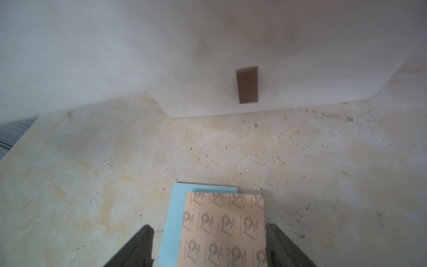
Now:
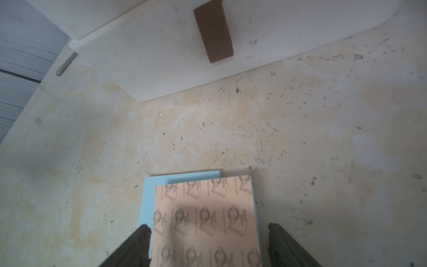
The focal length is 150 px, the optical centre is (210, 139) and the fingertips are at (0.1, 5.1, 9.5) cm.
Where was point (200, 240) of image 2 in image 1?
[221, 238]
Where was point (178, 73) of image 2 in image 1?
[211, 104]
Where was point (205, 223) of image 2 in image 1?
[225, 226]
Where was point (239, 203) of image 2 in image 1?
[253, 215]
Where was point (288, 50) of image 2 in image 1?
[299, 103]
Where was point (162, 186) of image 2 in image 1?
[192, 193]
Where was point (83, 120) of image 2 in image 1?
[115, 123]
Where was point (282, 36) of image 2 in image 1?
[295, 95]
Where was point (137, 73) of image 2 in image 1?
[178, 99]
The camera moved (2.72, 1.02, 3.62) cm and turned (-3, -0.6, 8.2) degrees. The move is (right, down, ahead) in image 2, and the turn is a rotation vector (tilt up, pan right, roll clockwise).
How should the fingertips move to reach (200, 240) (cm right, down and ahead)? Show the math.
Match in image 1: (221, 238)
Lens distortion: small
With the camera's turn undone = (221, 238) rotated by (3, 0.6, -8.2) degrees = (235, 225)
Parallax in x = 235 − 200 = 35 px
Pixels from centre = 235 − 210 = 25 px
Depth = (focal length × move right − pixels from centre × move ahead) ÷ parallax = (150 × 2.72 − 25 × 3.62) ÷ 35 = (408 − 90.5) ÷ 35 = 317.5 ÷ 35 = 9.1 cm
Right of the camera ≈ -0.6 cm
Down from the camera ≈ 5.7 cm
Offset = (right, down, depth) − fingertips = (-0.6, 5.7, 9.1) − (0.1, 5.1, 9.5) = (-0.7, 0.6, -0.4) cm
Between the fingers? yes
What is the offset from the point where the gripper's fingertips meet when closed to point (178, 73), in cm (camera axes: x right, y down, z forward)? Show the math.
Match in image 1: (211, 104)
Lens distortion: small
With the camera's turn undone = (211, 104) rotated by (3, 0.6, -8.2) degrees = (207, 96)
Parallax in x = 207 − 178 = 29 px
Pixels from centre = 207 − 210 = -3 px
Depth = (focal length × move right − pixels from centre × move ahead) ÷ parallax = (150 × 2.72 − (-3) × 3.62) ÷ 29 = (408 − (-10.86)) ÷ 29 = 418.86 ÷ 29 = 14.4 cm
Right of the camera ≈ -3.1 cm
Down from the camera ≈ -6.0 cm
Offset = (right, down, depth) − fingertips = (-3.1, -6.0, 14.4) − (0.1, 5.1, 9.5) = (-3.2, -11.1, 4.9) cm
Between the fingers? no
